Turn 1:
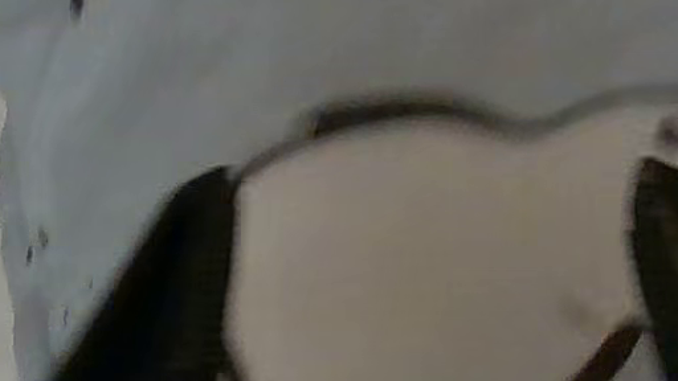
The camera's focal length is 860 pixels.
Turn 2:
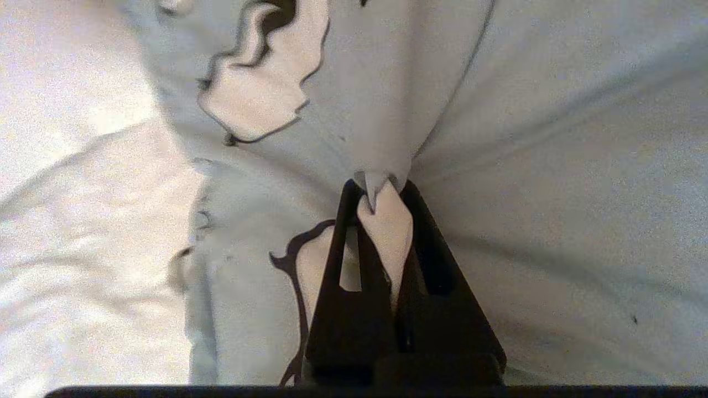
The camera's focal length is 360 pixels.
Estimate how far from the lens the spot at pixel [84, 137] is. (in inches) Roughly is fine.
21 inches.
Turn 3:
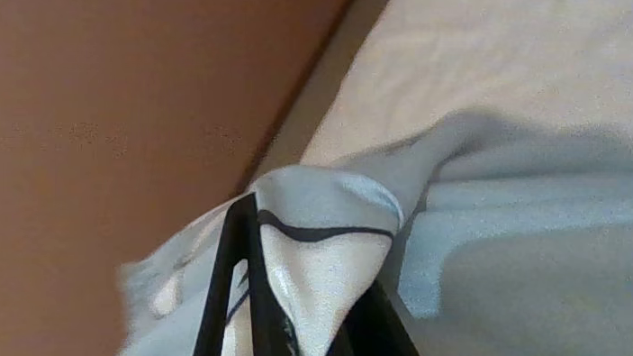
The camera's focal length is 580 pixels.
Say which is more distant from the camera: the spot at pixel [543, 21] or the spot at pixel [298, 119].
The spot at pixel [298, 119].
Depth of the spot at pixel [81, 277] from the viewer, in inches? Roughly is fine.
54 inches.
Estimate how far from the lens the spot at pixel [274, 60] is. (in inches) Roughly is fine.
80 inches.
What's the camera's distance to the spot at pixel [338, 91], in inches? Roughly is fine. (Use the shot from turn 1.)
7 inches.
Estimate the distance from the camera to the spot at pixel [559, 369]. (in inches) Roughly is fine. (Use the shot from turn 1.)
6 inches.
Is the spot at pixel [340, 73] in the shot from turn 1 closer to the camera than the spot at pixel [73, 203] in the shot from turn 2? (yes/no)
Yes.
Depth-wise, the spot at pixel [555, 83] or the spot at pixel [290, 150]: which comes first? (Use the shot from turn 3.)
The spot at pixel [555, 83].
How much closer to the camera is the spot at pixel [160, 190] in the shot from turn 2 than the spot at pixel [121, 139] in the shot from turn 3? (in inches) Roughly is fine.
39 inches.
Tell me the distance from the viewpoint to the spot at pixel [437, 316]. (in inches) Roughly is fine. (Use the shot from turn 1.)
6 inches.
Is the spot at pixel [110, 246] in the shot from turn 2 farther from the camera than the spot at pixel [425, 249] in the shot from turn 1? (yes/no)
Yes.
